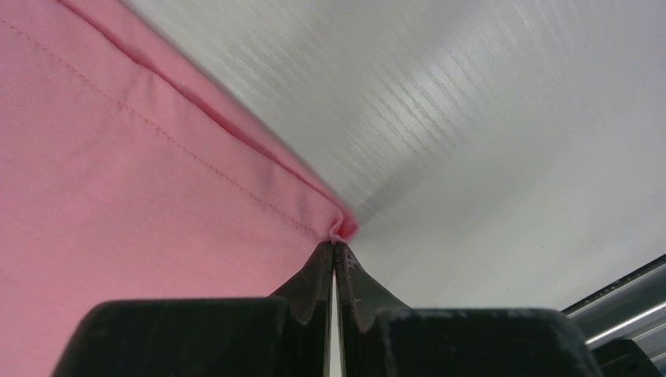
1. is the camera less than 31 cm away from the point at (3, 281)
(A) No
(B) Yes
(B) Yes
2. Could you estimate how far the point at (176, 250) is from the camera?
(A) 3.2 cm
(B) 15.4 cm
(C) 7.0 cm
(B) 15.4 cm
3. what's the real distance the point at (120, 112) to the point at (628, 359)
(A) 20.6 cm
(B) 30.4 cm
(B) 30.4 cm
